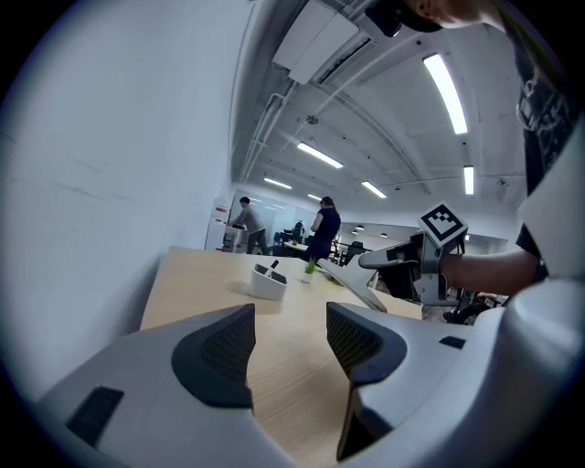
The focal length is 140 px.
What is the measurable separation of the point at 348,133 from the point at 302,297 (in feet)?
12.66

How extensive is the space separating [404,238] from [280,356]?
6.08m

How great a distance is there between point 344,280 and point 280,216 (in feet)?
18.36

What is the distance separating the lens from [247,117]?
265.1 centimetres

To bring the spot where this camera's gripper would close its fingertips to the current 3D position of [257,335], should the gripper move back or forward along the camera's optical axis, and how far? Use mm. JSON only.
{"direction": "forward", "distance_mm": 144}

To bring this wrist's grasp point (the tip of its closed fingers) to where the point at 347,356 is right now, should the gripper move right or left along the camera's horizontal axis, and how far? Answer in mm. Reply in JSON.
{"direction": "right", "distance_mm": 26}

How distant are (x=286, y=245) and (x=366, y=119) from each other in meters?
2.91

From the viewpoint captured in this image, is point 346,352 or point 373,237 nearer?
point 346,352

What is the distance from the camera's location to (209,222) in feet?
7.45

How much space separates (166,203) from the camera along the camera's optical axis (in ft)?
1.94

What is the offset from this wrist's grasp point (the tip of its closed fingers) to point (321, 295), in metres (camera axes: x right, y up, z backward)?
(0.114, -0.194, -0.435)

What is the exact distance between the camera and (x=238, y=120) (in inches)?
81.51

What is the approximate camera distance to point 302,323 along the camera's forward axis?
1.089 feet

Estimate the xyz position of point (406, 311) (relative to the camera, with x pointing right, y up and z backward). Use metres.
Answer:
(0.517, -0.339, -0.475)

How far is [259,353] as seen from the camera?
206 millimetres

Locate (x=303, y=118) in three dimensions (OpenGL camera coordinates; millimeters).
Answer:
(258, 2771, -2654)

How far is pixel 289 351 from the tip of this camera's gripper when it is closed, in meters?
0.21

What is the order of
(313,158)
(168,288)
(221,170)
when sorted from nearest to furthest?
(168,288) < (221,170) < (313,158)

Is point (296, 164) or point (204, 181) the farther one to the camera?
point (296, 164)

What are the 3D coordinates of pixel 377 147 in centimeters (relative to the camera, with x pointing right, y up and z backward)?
(222.7, 231.0, -288.5)

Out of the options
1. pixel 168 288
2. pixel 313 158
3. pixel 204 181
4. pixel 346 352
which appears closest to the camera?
pixel 346 352

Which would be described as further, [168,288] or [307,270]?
[307,270]

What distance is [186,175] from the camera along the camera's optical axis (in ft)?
2.47

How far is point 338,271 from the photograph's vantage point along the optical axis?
278mm

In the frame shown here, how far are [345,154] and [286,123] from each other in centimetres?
196.8

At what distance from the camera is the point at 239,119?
215.6cm

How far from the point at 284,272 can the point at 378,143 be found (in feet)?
12.68
